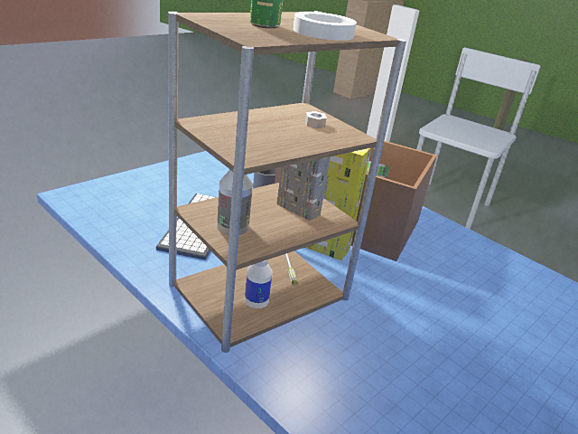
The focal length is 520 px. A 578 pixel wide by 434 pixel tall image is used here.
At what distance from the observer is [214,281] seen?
1211 millimetres

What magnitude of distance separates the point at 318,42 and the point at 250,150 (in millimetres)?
216

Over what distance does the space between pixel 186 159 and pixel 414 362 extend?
1.055 metres

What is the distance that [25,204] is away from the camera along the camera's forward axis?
8.434 feet

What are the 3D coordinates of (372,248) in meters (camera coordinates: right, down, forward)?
(0.226, 0.084, 1.406)

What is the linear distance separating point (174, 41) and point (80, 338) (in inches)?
51.84

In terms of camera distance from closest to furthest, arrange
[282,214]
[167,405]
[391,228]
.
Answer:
[282,214] < [391,228] < [167,405]

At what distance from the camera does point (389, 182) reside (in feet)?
4.277

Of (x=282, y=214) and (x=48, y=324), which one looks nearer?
(x=282, y=214)

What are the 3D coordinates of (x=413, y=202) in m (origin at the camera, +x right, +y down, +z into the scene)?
(0.315, -0.035, 1.317)

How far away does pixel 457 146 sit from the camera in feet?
8.958

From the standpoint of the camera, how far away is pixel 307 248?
1.396 meters

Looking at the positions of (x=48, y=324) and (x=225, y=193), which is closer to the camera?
(x=225, y=193)

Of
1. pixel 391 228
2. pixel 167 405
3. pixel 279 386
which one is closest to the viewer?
pixel 279 386

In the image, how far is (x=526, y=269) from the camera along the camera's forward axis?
4.699 feet

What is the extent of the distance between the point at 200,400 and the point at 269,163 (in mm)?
1091

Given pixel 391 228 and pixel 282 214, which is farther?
pixel 391 228

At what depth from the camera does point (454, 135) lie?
2.811m

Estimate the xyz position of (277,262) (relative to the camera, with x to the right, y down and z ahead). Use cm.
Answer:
(-2.8, 11.4, 130.5)

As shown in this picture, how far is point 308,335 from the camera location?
1.109 m

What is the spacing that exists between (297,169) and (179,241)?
1.356 feet

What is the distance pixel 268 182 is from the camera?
1.574 m

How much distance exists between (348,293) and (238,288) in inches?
10.01
